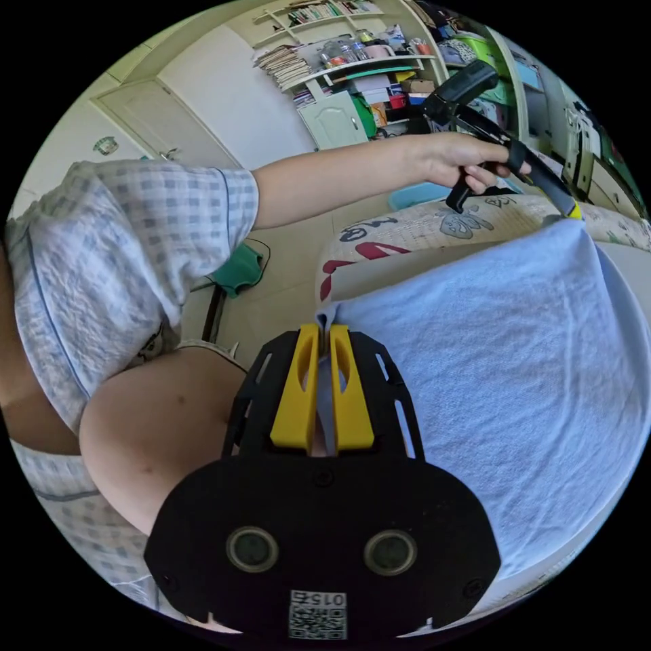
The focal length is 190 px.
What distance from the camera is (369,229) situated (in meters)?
0.31

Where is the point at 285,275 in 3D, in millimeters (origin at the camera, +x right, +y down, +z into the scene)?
(-309, -417, 1335)

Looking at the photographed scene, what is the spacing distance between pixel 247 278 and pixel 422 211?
1379mm

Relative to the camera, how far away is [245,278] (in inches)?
54.59

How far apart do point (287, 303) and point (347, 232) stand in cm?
92.6

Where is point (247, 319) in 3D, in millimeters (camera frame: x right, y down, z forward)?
(-584, -99, 1318)

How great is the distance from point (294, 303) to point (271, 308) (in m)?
0.18

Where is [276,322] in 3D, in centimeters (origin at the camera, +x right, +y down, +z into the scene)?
(-32.3, -6.9, 117.9)

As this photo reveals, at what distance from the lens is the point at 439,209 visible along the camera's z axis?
0.28 meters

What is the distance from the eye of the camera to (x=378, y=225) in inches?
12.15

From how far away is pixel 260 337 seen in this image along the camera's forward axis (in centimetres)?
118.7

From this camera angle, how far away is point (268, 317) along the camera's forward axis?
1.23 meters

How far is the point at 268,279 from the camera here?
1.40 metres

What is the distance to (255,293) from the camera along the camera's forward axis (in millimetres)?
1397

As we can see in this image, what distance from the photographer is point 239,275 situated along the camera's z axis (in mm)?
1355
